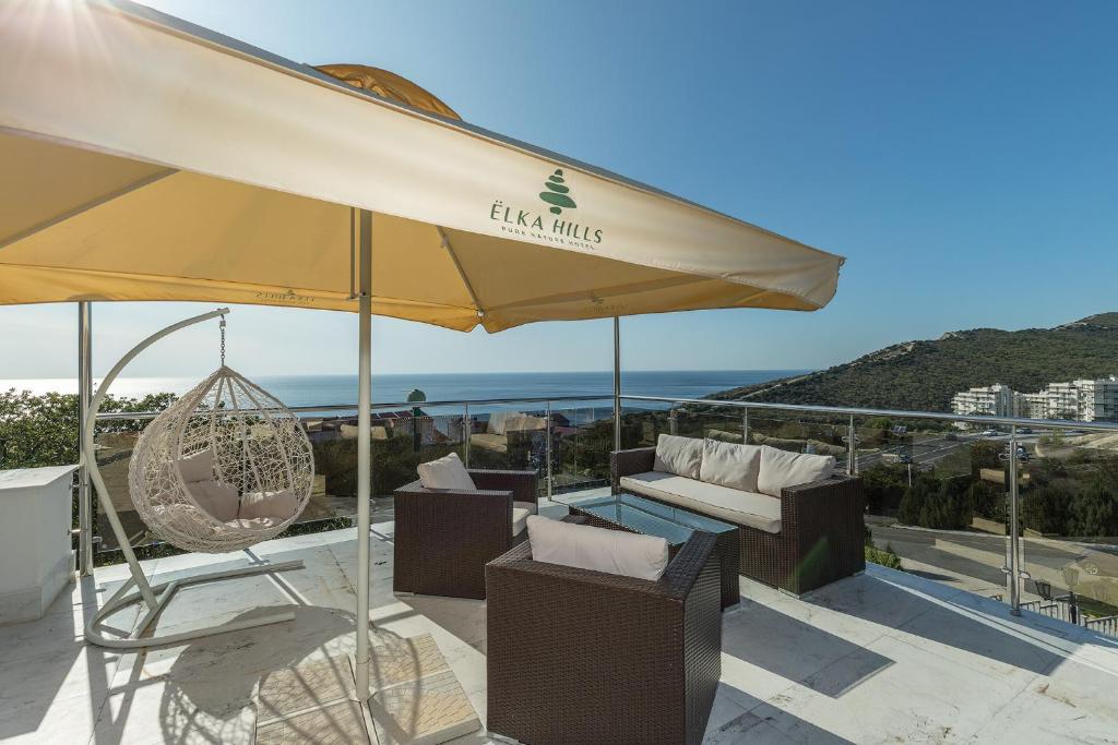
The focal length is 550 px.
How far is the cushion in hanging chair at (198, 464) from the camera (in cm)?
366.4
